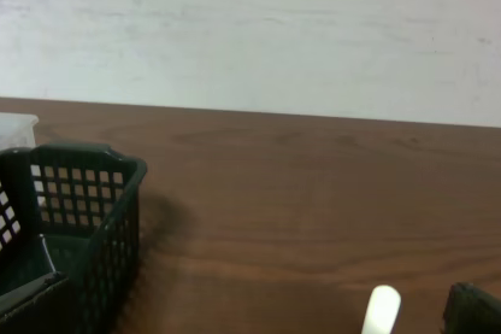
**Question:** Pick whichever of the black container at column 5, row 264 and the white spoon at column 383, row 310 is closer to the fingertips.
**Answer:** The white spoon.

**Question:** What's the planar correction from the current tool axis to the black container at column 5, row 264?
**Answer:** Left by 207 mm, then down by 134 mm.

